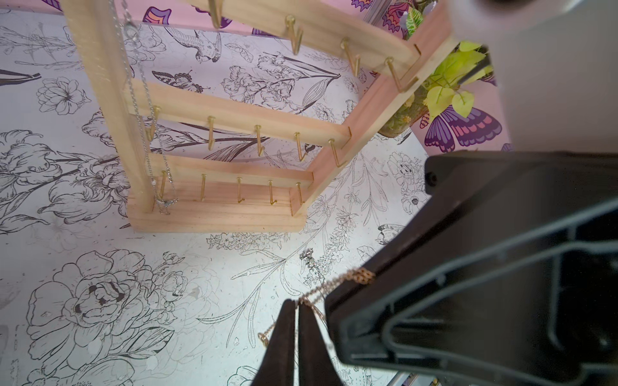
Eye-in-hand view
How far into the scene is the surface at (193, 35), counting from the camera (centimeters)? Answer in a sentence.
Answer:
In this image, the depth of the surface at (193, 35) is roughly 45.9 centimeters.
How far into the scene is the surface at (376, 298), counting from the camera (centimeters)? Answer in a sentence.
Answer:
In this image, the depth of the surface at (376, 298) is roughly 6.7 centimeters.
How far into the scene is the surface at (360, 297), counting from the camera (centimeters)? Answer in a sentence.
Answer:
In this image, the depth of the surface at (360, 297) is roughly 6.9 centimeters.
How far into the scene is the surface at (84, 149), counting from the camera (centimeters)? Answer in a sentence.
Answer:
In this image, the depth of the surface at (84, 149) is roughly 29.0 centimeters.
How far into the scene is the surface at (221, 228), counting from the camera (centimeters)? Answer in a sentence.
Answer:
In this image, the depth of the surface at (221, 228) is roughly 30.7 centimeters.
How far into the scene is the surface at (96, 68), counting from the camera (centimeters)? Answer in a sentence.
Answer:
In this image, the depth of the surface at (96, 68) is roughly 12.8 centimeters.
